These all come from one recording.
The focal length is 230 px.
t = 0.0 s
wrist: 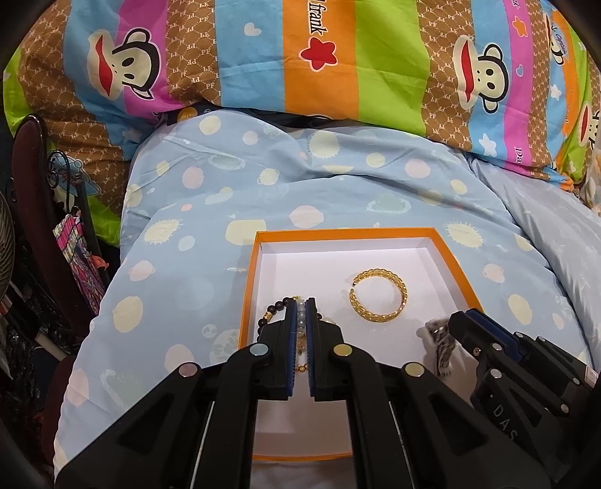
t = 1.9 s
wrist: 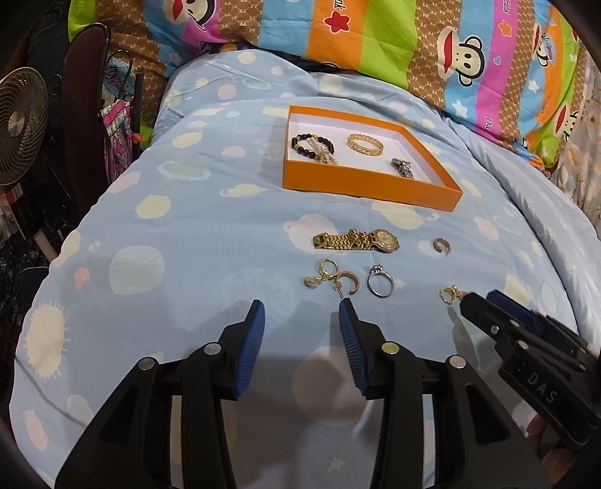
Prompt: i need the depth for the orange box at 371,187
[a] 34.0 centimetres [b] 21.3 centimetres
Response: [b] 21.3 centimetres

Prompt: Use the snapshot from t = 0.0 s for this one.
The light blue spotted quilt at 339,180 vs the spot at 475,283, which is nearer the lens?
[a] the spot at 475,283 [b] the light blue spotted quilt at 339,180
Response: [a] the spot at 475,283

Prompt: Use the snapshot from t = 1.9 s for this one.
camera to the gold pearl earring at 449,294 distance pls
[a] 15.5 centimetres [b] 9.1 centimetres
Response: [a] 15.5 centimetres

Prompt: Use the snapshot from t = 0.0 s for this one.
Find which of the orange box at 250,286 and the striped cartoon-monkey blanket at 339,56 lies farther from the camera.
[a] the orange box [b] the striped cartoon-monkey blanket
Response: [b] the striped cartoon-monkey blanket

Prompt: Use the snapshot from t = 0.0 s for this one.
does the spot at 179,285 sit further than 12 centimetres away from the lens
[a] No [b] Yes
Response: [b] Yes

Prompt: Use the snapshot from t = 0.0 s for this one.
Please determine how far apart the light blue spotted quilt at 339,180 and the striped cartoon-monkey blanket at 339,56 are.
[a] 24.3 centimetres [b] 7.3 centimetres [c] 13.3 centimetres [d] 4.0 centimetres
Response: [a] 24.3 centimetres

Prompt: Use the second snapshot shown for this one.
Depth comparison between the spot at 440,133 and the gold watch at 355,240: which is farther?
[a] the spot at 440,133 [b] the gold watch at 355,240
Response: [a] the spot at 440,133

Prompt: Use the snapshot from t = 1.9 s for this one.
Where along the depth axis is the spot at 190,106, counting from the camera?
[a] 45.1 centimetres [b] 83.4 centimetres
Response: [a] 45.1 centimetres

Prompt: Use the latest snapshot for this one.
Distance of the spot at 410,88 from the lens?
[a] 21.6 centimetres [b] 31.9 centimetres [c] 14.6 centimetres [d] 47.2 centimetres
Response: [d] 47.2 centimetres

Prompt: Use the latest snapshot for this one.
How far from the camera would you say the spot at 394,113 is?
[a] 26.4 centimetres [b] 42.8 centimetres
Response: [b] 42.8 centimetres

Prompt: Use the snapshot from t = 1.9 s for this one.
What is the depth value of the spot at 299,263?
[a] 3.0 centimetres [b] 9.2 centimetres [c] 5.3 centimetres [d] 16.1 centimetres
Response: [d] 16.1 centimetres

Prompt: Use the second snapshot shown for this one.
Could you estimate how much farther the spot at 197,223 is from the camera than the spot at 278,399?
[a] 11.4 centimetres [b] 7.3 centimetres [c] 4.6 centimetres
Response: [b] 7.3 centimetres

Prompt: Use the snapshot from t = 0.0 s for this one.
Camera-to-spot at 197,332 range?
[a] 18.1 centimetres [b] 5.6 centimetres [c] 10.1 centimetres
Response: [a] 18.1 centimetres

